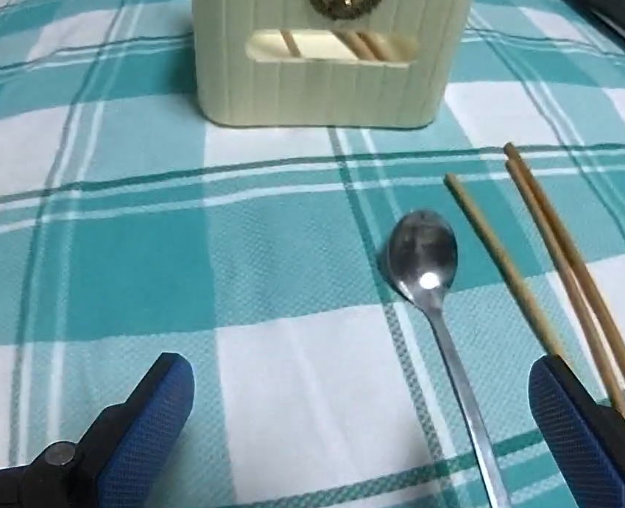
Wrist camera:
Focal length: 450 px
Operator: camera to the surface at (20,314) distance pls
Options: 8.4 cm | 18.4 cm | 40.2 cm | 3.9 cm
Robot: 18.4 cm
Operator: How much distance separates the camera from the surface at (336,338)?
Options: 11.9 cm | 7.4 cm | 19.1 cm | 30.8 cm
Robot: 19.1 cm
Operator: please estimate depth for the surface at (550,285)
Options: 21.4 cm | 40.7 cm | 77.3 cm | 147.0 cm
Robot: 21.4 cm
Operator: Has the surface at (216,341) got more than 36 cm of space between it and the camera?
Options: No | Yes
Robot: No
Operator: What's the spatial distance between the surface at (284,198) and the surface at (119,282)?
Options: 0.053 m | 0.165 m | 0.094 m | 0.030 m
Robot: 0.094 m
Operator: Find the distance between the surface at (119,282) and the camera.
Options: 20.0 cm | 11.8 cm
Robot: 20.0 cm
